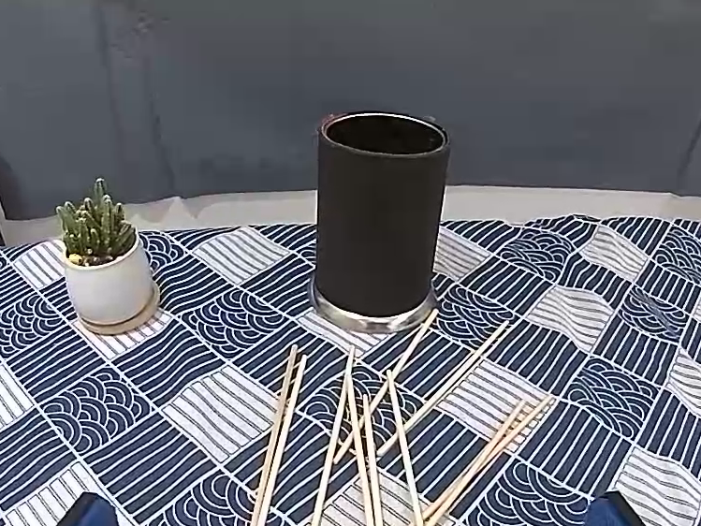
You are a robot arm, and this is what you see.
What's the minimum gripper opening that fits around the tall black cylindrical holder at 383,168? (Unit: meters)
0.097 meters.

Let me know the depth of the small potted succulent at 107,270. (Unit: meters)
0.443 meters.

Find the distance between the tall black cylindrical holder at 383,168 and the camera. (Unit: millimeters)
409 millimeters.

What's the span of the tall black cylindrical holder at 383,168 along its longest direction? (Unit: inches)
7.6 inches.

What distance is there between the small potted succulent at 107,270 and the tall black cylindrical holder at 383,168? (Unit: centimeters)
23.6 centimeters.

